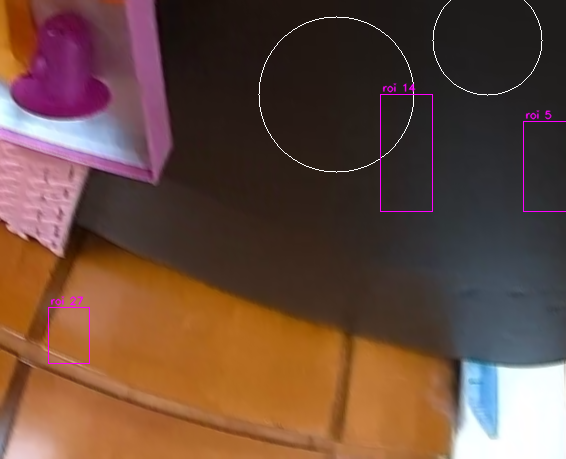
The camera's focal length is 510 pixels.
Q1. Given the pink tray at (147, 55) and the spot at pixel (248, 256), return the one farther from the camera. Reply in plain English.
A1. Comparing how far the pink tray at (147, 55) and the spot at pixel (248, 256) are from the camera, the farther is the spot at pixel (248, 256).

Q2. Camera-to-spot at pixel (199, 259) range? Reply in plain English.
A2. From the lens, the spot at pixel (199, 259) is about 0.549 m away.

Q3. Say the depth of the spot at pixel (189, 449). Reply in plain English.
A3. The distance between the lens and the spot at pixel (189, 449) is 0.553 m.

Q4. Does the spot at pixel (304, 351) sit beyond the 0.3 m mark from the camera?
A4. yes

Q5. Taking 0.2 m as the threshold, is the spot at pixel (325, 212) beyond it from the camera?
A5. yes

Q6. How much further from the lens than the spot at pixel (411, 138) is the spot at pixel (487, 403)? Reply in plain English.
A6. The extra depth of the spot at pixel (487, 403) over the spot at pixel (411, 138) is 0.587 m.

